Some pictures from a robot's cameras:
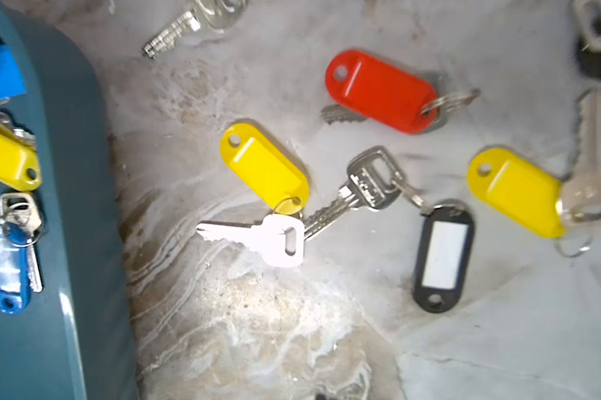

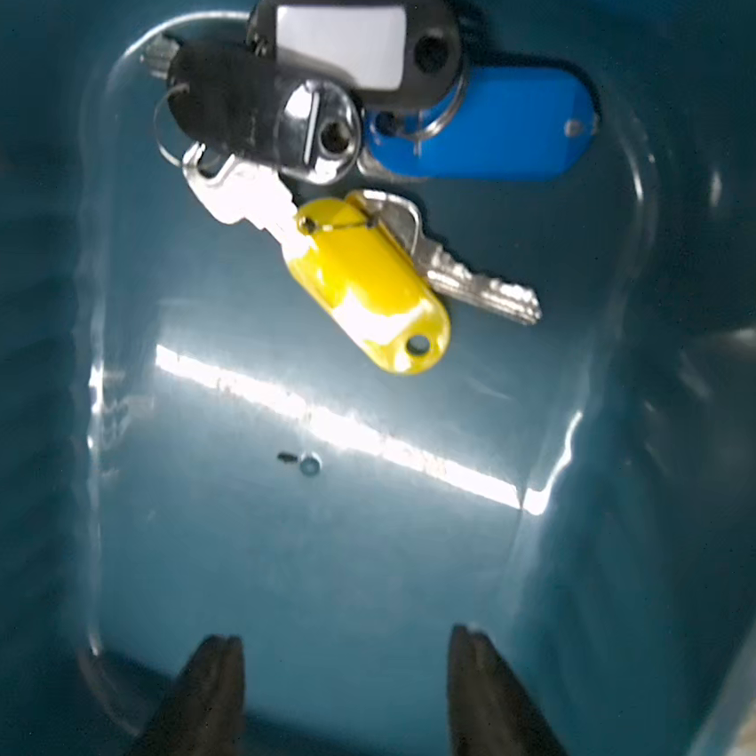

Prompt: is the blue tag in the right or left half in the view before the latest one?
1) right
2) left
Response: 2

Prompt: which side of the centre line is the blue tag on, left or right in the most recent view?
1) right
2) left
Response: 1

